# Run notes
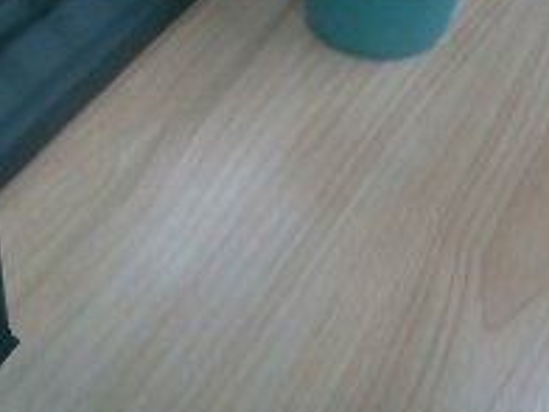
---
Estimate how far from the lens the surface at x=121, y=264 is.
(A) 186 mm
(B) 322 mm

A

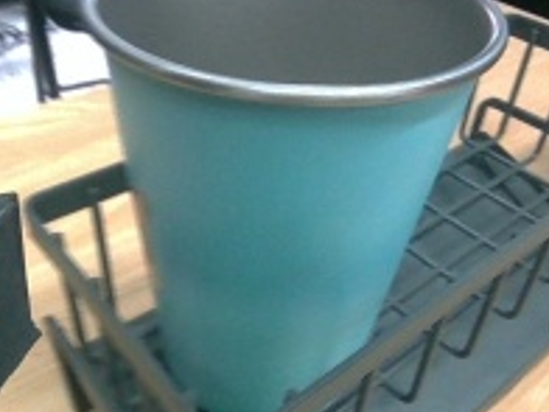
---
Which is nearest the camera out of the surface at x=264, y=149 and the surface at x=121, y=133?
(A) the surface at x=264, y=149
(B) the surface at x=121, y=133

A

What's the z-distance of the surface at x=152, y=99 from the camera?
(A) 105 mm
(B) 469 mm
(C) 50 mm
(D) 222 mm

A

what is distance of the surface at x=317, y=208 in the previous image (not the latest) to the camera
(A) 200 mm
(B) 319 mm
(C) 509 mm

A

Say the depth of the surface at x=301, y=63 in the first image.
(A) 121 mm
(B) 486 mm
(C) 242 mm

C

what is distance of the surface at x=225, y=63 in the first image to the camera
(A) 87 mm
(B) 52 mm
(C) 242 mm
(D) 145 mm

C

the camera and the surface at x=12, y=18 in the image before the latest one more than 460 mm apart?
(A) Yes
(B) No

B

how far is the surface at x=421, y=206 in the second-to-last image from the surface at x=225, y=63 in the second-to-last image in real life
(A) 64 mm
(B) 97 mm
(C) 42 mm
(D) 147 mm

B

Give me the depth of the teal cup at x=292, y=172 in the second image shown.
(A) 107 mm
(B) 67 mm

A

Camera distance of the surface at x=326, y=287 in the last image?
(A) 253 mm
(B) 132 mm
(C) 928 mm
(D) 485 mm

B

